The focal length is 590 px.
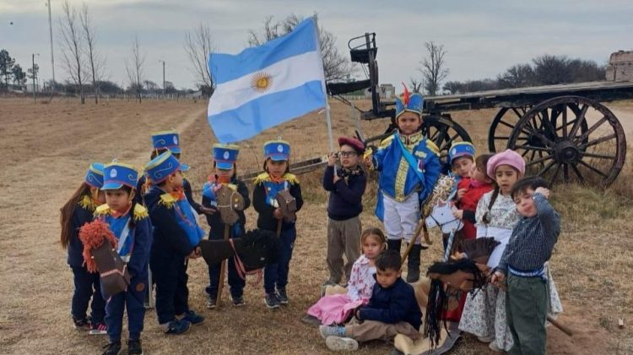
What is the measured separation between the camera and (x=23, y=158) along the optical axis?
1545 centimetres

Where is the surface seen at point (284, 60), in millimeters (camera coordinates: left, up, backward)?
(338, 1216, -6148)

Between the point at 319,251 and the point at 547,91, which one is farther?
the point at 547,91

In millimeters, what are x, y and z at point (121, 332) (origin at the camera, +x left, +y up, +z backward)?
(1494, -1190, -4539)

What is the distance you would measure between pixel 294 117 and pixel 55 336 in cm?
285

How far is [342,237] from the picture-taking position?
17.1 feet

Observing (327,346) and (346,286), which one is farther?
(346,286)

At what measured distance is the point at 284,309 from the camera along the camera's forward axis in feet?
16.7

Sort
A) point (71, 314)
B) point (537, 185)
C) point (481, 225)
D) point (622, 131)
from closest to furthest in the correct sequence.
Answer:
1. point (537, 185)
2. point (481, 225)
3. point (71, 314)
4. point (622, 131)

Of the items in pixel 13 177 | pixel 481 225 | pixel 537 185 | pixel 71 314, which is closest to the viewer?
pixel 537 185

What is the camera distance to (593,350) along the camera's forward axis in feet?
13.6

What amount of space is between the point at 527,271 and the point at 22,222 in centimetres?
728

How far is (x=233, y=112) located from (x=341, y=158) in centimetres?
152

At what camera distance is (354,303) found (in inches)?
179

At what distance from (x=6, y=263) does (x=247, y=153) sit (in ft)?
34.8

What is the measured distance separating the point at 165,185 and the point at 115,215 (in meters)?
0.49

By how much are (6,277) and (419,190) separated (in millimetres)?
4176

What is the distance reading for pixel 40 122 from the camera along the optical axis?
27.5m

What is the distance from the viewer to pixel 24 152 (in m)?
16.6

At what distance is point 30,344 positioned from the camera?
14.5 ft

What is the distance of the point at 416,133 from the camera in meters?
5.06

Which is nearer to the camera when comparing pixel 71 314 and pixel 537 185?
pixel 537 185

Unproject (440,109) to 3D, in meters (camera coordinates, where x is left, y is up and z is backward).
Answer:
(-2.06, 1.13, -9.79)
